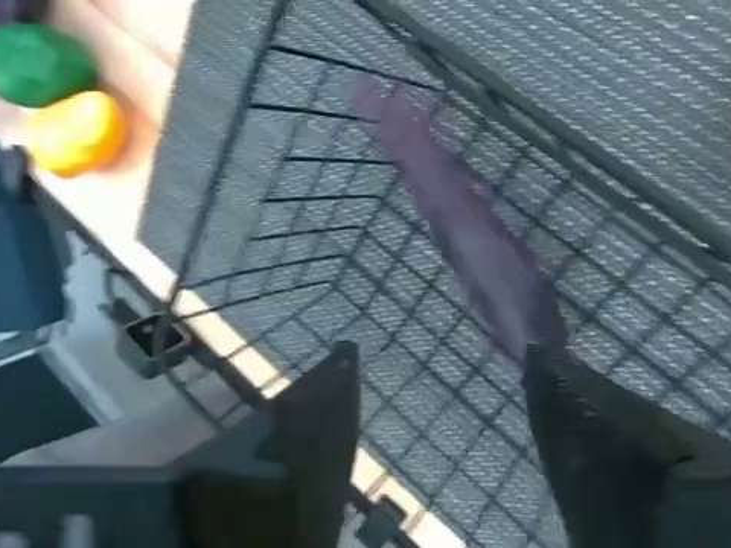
Operator: With 13 cm more along my pointing direction, would I still be short of the orange pepper seen at (78, 128)? True or false?
Robot: true
Operator: Hand frame: the orange pepper seen at (78, 128)'s up/down offset from the tool axis? [cm] No need to be exact. Just the number. Positive means up.
Robot: 3
Operator: The gripper needs to line up with the orange pepper seen at (78, 128); what side-to-side move does that take? [cm] No need to be exact. Just the number. Use signs: + is right.
Robot: -27
